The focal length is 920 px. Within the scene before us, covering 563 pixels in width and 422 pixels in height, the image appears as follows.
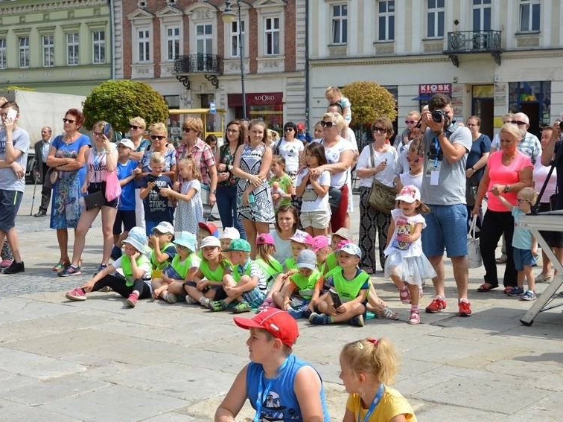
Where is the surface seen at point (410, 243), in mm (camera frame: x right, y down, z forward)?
(1157, 293, 8270)

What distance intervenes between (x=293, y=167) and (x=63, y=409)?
754cm

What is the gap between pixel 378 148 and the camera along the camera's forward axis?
1075cm

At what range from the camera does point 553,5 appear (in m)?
36.7

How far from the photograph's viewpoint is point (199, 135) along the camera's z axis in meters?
11.5

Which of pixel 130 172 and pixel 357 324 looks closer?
pixel 357 324

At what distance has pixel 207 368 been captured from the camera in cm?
647

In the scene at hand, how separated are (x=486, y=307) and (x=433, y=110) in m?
2.05

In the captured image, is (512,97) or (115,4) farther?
(115,4)

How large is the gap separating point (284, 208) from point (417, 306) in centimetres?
218

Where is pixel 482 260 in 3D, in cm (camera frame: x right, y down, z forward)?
(214, 52, 984)

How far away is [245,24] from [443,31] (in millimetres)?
10846

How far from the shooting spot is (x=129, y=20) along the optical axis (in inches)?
1926

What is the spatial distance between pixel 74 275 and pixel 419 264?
14.8 feet

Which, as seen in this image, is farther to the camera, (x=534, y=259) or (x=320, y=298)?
(x=534, y=259)

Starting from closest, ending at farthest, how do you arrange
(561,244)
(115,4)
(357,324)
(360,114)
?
(357,324) → (561,244) → (360,114) → (115,4)

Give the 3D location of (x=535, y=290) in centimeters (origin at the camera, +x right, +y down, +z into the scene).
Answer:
(262, 82, 957)

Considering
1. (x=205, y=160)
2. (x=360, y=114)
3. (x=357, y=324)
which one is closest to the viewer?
(x=357, y=324)

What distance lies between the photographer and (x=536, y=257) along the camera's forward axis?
444 inches

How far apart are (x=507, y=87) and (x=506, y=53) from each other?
139 centimetres

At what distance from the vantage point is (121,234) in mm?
11573

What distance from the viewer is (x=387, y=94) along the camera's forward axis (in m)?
35.9

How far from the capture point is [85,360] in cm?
674
